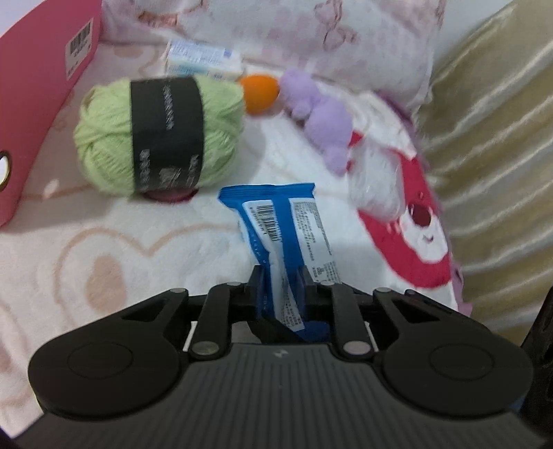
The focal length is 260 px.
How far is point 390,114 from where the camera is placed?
365mm

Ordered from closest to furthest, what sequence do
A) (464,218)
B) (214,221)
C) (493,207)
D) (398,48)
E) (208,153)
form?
(208,153) < (214,221) < (398,48) < (493,207) < (464,218)

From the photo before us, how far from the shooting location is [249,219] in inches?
6.61

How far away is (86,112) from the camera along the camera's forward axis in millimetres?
109

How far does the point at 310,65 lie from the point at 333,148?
0.142m

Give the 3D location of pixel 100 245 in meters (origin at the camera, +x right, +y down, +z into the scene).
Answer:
(-0.113, 0.020, 0.135)

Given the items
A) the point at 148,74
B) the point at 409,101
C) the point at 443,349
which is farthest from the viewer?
the point at 409,101

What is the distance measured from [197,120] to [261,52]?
19.5 cm

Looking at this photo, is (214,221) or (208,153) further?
(214,221)

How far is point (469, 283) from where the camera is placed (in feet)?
1.617

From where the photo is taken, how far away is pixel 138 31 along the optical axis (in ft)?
0.641

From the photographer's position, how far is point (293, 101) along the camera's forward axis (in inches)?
9.21

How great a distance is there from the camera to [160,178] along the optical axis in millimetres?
140

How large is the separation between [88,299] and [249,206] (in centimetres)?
12.3

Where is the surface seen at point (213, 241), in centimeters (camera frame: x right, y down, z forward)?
(-4.4, 2.0, 17.3)

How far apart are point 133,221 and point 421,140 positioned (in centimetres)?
78.1

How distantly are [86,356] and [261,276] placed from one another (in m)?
0.098

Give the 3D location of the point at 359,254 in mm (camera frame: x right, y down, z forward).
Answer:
(76, 39, 231)

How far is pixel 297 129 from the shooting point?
261 mm

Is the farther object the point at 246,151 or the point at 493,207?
the point at 493,207

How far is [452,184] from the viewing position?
582 mm

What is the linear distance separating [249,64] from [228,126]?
171 millimetres

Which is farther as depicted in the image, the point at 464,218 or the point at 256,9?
the point at 464,218
